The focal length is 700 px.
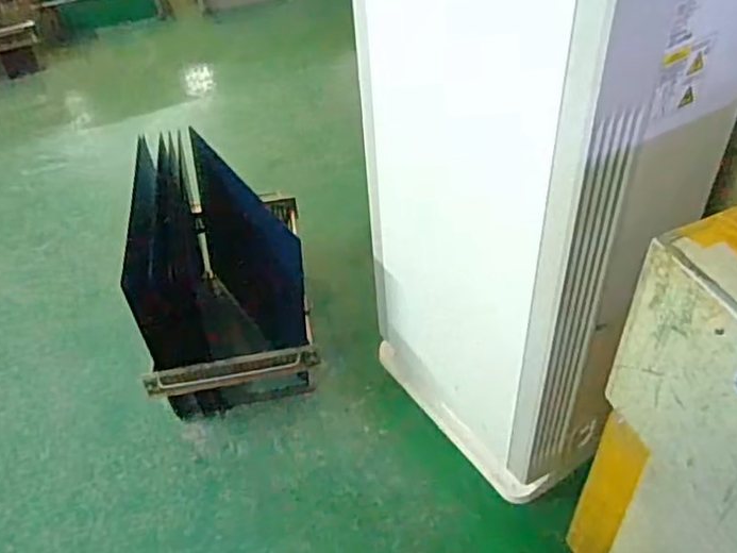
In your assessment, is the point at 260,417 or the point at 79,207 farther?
the point at 79,207

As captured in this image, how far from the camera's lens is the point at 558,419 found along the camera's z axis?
146.8 cm

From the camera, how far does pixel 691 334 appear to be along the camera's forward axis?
0.676 m

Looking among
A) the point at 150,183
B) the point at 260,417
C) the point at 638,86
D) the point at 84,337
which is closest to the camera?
the point at 638,86

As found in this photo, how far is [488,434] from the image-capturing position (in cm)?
164.2

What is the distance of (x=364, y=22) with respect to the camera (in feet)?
4.155

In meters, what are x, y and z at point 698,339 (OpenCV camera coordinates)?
(0.318, 0.061, 0.670)

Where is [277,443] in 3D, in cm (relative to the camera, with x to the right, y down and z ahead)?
(-23.7, 43.4, 182.1)

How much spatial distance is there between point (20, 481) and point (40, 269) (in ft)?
2.562

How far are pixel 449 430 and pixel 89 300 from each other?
118.2cm

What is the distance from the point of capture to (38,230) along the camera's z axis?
248.5cm

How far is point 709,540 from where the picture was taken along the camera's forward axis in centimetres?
76.5

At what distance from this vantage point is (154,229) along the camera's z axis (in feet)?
5.508

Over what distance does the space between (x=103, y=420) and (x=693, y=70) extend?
1.614 metres

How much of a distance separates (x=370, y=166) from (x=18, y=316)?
1283 mm

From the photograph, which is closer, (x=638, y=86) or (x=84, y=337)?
(x=638, y=86)

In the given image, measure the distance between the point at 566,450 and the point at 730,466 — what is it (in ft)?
3.009

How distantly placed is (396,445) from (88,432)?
80.7 centimetres

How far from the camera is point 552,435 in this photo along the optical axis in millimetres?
1510

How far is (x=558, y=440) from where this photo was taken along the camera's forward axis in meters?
1.532

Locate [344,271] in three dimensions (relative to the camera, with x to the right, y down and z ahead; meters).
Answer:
(-0.076, -0.015, 2.189)

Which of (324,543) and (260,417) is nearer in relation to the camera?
(324,543)

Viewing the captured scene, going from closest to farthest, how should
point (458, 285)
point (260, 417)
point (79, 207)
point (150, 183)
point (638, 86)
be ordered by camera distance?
point (638, 86) < point (458, 285) < point (150, 183) < point (260, 417) < point (79, 207)
